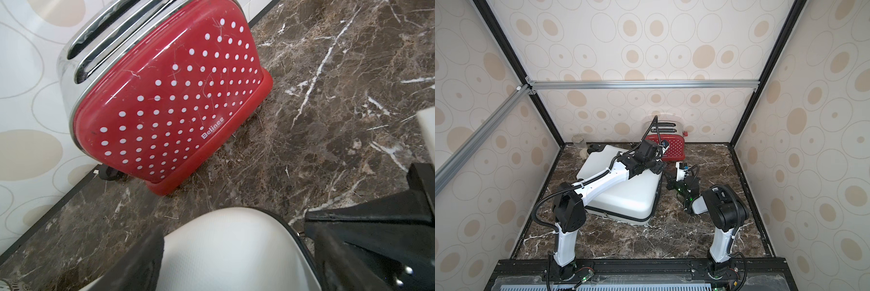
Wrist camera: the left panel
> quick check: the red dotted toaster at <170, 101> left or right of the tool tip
left
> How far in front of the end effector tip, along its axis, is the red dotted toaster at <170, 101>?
6 in
